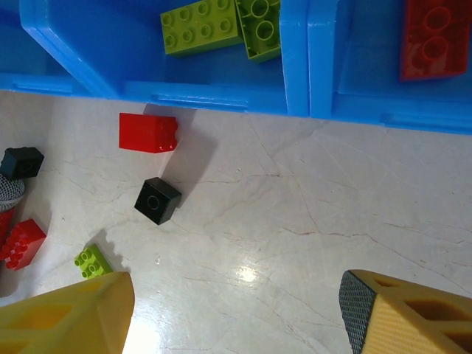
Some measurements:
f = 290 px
- If a depth cutoff kept only the closer of the black lego at 157,200 and the red lego at 435,37, would the black lego at 157,200 be kept?
- No
- In image pixel coordinates, with x growing rightward, does the red lego at 435,37 have a smaller x value than the black lego at 157,200?
- No
- If you stood where the camera is, facing the same way, which way, right or left, would you turn your head to look straight at the red lego at 435,37?
- Right
- Which edge of the image, right or left, is the gripper closer to than the black lego at 157,200 is?
- Right
- For an observer way out past the black lego at 157,200 and the red lego at 435,37, facing the camera, which would be the foreground object, the red lego at 435,37 or the black lego at 157,200?
- The black lego
